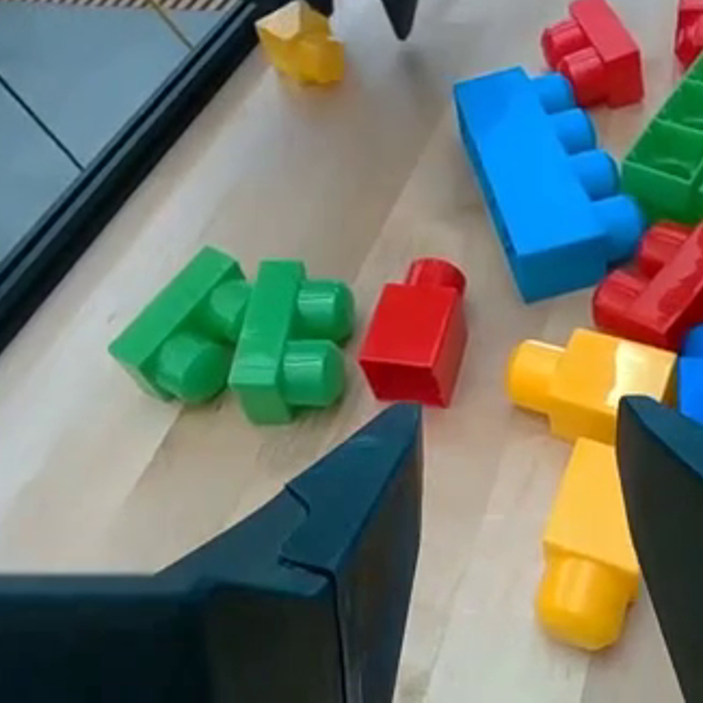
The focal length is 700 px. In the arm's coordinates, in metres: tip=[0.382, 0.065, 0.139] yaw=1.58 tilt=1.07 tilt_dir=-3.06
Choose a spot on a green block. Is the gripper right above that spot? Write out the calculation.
Green block: pixel (286, 368)
Spot straight below the gripper: (551, 682)
Error right in the picture ≈ -0.092 m
Error up in the picture ≈ 0.110 m
Picture right, in the arm's axes = (cos(yaw), sin(yaw)) = (cos(1.58), sin(1.58)) = (-0.009, 1.000)
Picture up, in the arm's axes = (-sin(yaw), cos(yaw)) = (-1.000, -0.009)
Move = error right × picture right + error up × picture up = -0.092 × (-0.009, 1.000) + 0.110 × (-1.000, -0.009) = (-0.109, -0.093) m
New position = tip + move = (0.382, 0.065) + (-0.109, -0.093) = (0.273, -0.028) m
Length of the move = √((-0.109)² + (-0.093)²) = 0.143 m
Lined up (within 0.02 m)? 0.143 ≥ 0.02, so no
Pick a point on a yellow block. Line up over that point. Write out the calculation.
Yellow block: pixel (569, 381)
Spot straight below the gripper: (551, 682)
Error right in the picture ≈ 0.016 m
Error up in the picture ≈ 0.089 m
Picture right, in the arm's axes = (cos(yaw), sin(yaw)) = (cos(1.58), sin(1.58)) = (-0.009, 1.000)
Picture up, in the arm's axes = (-sin(yaw), cos(yaw)) = (-1.000, -0.009)
Move = error right × picture right + error up × picture up = 0.016 × (-0.009, 1.000) + 0.089 × (-1.000, -0.009) = (-0.089, 0.015) m
New position = tip + move = (0.382, 0.065) + (-0.089, 0.015) = (0.293, 0.080) m
Length of the move = √((-0.089)² + 0.015²) = 0.090 m
Already lined up (within 0.02 m)? 0.090 ≥ 0.02, so no
